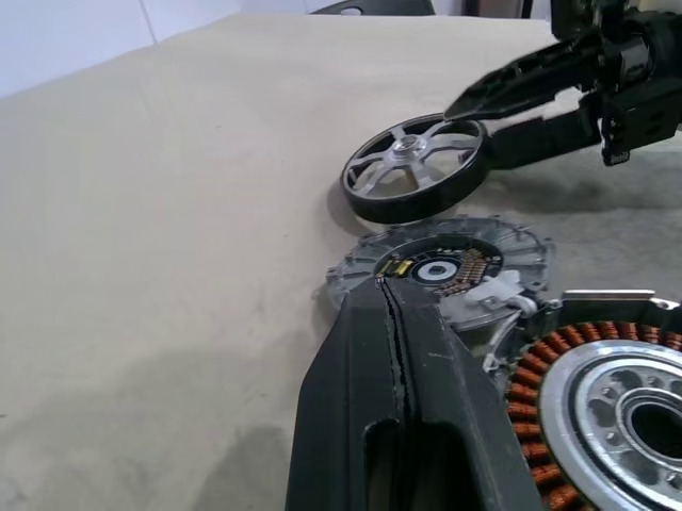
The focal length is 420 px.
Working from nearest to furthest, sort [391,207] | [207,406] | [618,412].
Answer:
[618,412] → [207,406] → [391,207]

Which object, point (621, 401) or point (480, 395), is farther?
point (621, 401)

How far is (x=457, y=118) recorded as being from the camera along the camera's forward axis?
0.218 meters

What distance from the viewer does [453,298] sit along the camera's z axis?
0.489 feet

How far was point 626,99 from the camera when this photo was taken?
0.185 m

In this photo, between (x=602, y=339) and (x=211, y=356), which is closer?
(x=602, y=339)

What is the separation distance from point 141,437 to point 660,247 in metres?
0.233

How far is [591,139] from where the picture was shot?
21.1 cm

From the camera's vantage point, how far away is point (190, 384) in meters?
0.165

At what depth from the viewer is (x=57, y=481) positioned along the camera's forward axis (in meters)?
0.138

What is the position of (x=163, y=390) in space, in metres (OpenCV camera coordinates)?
(-0.071, 0.054, 0.164)

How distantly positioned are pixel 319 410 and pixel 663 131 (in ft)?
0.699

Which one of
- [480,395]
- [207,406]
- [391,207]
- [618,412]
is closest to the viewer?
[480,395]

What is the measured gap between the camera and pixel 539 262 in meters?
0.160

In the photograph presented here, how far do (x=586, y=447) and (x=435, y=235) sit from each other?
0.105 meters

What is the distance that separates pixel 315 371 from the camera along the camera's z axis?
6.9 cm

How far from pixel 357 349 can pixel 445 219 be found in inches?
5.60

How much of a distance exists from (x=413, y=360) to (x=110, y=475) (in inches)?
5.11

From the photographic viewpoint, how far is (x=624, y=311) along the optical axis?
0.457 feet

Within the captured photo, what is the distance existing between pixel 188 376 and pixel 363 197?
4.68 inches

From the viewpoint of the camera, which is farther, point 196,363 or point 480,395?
point 196,363

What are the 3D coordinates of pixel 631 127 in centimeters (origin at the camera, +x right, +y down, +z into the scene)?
(12.9, -5.7, 18.8)

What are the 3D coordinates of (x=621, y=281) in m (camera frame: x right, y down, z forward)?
(0.119, 0.012, 0.178)
